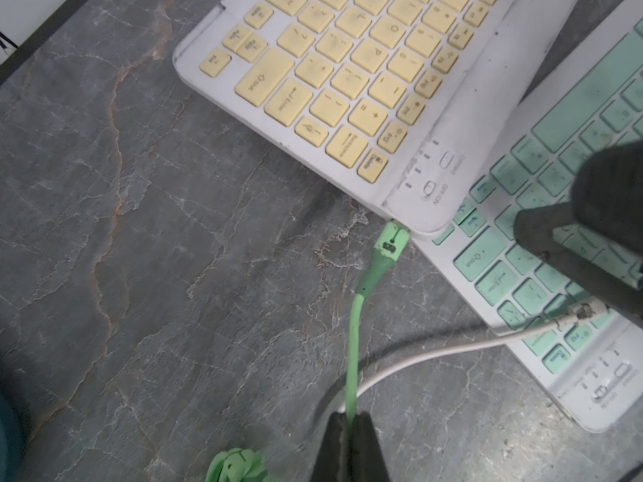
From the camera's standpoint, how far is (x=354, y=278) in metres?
0.175

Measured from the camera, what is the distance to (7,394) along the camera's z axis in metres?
0.197

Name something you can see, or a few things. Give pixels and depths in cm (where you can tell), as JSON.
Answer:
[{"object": "grey marbled table", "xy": [103, 256], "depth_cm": 19.9}, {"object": "thin green cable", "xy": [354, 333]}]

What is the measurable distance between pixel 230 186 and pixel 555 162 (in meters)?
0.190

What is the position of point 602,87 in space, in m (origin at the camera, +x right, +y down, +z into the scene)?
(0.161, -0.082, 0.162)

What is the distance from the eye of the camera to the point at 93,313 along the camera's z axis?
19.5 centimetres

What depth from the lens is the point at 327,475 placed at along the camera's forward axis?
0.218ft

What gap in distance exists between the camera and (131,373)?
18.8 centimetres

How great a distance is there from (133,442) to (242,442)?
0.064 metres

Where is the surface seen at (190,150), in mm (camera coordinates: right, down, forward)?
(-79, -52, 199)

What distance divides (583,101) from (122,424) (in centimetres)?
31.6

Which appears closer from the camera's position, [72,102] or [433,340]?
[433,340]

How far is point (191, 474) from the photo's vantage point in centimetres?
17.6

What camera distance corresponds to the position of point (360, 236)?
6.98 inches

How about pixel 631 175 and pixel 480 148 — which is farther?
pixel 480 148

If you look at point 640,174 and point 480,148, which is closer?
point 640,174

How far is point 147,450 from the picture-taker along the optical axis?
0.181 m

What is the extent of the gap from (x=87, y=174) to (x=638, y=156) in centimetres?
25.9
